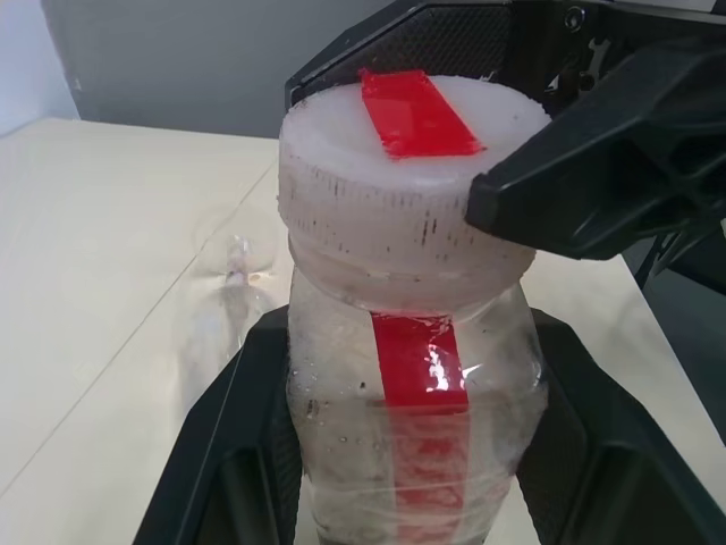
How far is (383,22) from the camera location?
78 millimetres

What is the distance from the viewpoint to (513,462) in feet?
0.23

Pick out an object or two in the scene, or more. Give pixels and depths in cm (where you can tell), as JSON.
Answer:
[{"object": "cap", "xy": [403, 194], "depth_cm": 5.3}, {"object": "wine glass", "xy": [233, 295]}, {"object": "bottle", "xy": [414, 430], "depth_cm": 6.0}]

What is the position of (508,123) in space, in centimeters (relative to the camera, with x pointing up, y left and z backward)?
(2.2, -2.1, -6.4)

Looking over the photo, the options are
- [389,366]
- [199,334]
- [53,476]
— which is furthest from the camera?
[199,334]

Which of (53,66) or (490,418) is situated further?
(53,66)

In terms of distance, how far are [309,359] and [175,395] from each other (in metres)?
0.25

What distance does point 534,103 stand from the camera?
0.07m

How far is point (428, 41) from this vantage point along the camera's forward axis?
8.1cm

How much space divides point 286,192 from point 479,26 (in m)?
0.06

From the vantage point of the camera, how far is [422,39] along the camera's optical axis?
80 millimetres

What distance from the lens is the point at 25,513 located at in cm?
21.9

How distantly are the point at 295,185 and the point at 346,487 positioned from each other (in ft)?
0.15

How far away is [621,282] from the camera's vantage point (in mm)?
396

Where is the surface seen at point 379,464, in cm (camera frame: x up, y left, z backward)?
(-2.8, -0.2, -6.5)

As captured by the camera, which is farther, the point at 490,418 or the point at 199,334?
the point at 199,334

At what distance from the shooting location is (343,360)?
6.2cm

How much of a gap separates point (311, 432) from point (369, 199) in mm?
35
